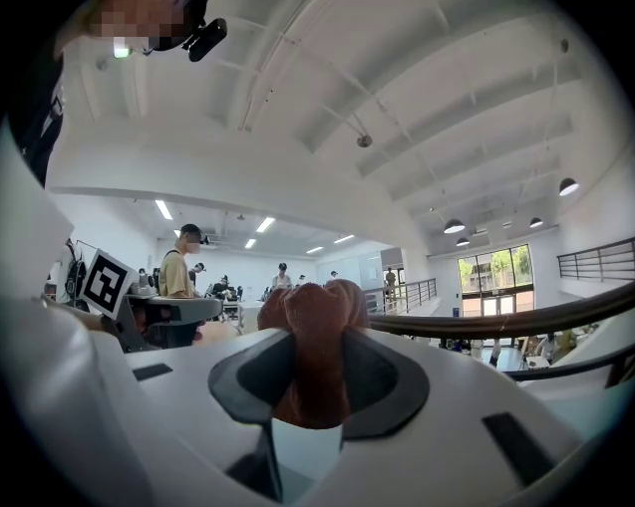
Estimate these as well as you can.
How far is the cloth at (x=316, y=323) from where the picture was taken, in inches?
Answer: 3.4 inches
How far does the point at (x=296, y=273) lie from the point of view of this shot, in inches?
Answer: 246.3 inches
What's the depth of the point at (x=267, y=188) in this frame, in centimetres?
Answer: 198.4 centimetres
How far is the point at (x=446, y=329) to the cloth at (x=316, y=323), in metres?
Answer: 0.657 metres
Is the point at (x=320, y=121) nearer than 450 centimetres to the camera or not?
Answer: yes
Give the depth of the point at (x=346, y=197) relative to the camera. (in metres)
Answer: 2.980 metres
